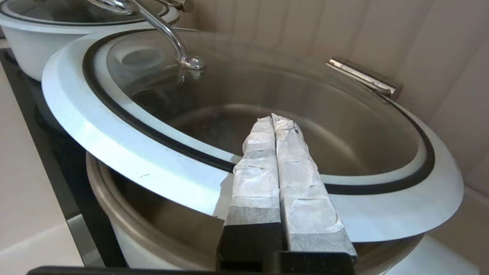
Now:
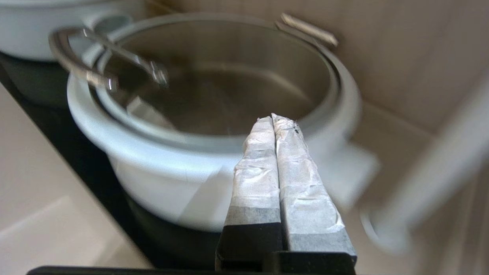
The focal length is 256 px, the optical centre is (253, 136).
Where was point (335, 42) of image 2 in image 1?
[391, 90]
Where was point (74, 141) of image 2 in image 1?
[80, 184]
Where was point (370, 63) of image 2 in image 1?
[432, 120]
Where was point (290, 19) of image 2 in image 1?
[340, 65]
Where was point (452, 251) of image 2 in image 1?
out of view
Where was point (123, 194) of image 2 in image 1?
[123, 263]
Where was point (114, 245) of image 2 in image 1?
out of view
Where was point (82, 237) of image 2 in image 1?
out of view
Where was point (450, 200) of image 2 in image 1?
out of view
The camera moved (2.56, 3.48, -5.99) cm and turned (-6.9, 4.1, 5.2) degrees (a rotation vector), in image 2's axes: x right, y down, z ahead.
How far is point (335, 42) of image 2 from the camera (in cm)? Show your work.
Match in image 1: (391, 90)
Lens distortion: small
With the camera's turn undone = (391, 90) rotated by (6.9, -4.1, -5.2) degrees = (366, 48)
Shift in x = 366 - 335 = 31 px
Pixels from centre = 366 - 253 = 113 px
Depth = (focal length * move right - pixels from centre * move ahead) / shift = (256 * 2.56 - 113 * (-5.99)) / 31 = (655.36 - (-676.87)) / 31 = 1332.23 / 31 = 43.0 cm
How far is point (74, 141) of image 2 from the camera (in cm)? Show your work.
Match in image 1: (80, 184)
Lens distortion: small
With the camera's turn undone = (80, 184) rotated by (6.9, -4.1, -5.2) degrees = (60, 171)
Shift in y = 171 - 141 = 30 px
Pixels from centre = 171 - 136 = 35 px
Depth = (focal length * move down - pixels from centre * move ahead) / shift = (256 * 3.48 - 35 * (-5.99)) / 30 = (890.88 - (-209.65)) / 30 = 1100.53 / 30 = 36.7 cm
